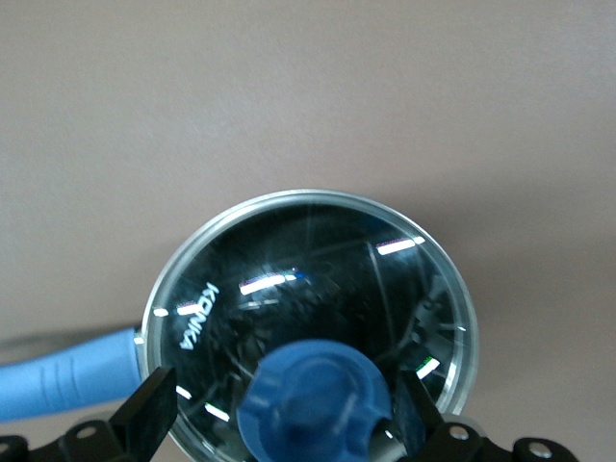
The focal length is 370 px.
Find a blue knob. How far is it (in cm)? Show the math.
Pixel: (313, 405)
Endpoints: (242, 400), (390, 400)
Size in the image = 390 - 242 = 148 px
True size ≈ 5.9 cm
Distance from the camera = focal length * true size / size in the image = 370 * 5.9 / 148 = 14.8 cm
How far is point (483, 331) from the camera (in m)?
0.280
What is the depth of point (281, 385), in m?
0.146
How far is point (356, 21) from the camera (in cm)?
24.2
